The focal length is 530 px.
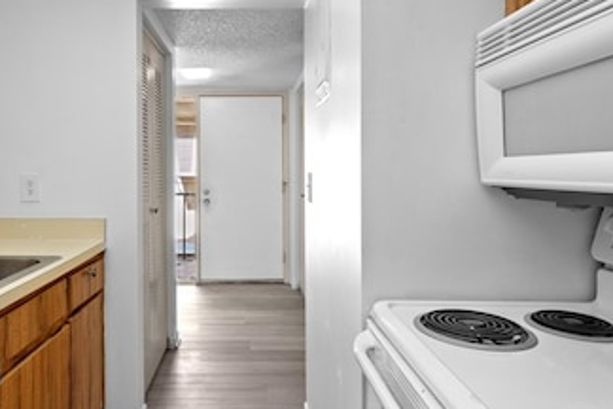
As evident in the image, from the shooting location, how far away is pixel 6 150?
232cm

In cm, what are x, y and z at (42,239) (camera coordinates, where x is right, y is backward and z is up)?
(-123, -234, -16)

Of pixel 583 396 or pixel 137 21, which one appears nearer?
pixel 583 396

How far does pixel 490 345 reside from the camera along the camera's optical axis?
1.04m

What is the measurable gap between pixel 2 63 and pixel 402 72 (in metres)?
1.95

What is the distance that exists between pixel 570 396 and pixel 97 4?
234cm

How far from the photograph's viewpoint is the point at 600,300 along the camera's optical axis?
4.40 feet

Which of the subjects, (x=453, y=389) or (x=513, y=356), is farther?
(x=513, y=356)

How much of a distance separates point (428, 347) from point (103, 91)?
6.37 ft

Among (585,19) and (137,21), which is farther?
(137,21)

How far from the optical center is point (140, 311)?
248 centimetres

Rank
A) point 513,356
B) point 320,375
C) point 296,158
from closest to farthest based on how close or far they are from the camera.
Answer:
1. point 513,356
2. point 320,375
3. point 296,158

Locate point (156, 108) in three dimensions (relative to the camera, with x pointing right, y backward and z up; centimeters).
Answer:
(-90, -300, 57)

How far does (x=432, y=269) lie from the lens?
136 centimetres

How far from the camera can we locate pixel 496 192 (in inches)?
53.6

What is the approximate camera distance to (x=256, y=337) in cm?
382

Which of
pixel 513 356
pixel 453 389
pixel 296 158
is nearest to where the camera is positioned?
pixel 453 389

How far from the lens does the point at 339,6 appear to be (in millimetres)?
1585

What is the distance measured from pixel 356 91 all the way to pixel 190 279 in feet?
16.3

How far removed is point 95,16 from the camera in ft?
7.60

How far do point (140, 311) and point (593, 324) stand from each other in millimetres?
1914

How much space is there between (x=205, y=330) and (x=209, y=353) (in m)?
0.50

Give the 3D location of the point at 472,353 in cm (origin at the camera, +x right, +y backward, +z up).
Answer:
(29, -101, -26)
